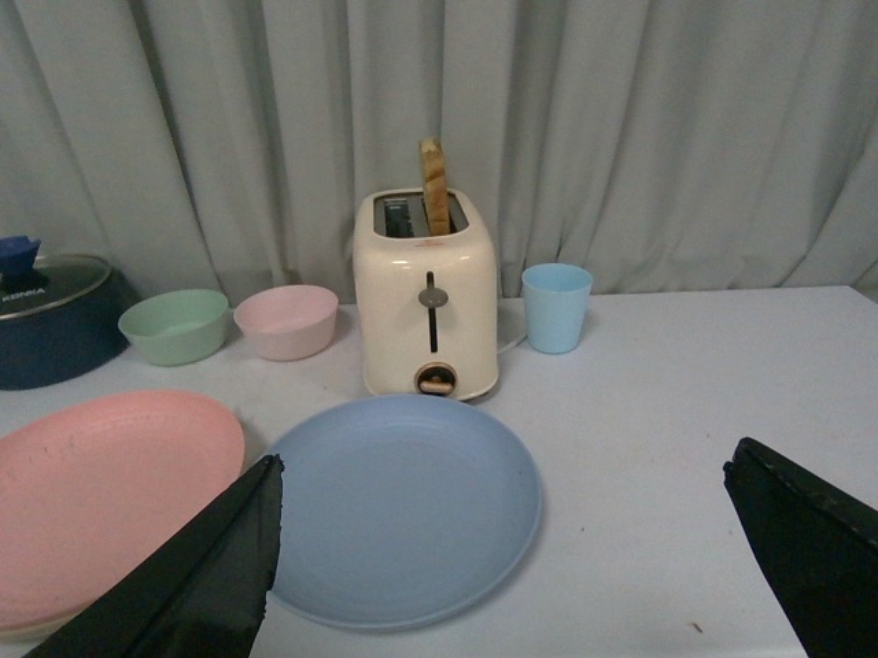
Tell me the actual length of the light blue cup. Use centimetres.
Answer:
Approximately 10.5 centimeters
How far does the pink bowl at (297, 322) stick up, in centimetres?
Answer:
Approximately 4.5 centimeters
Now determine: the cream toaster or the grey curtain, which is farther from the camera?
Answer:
The grey curtain
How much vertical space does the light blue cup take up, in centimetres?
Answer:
Approximately 8.2 centimeters
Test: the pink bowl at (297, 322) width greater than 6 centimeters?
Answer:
Yes
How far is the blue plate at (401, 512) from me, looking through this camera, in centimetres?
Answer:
Approximately 42.1 centimeters
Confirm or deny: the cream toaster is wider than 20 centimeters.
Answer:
No
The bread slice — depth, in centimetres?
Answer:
Approximately 49.7 centimeters
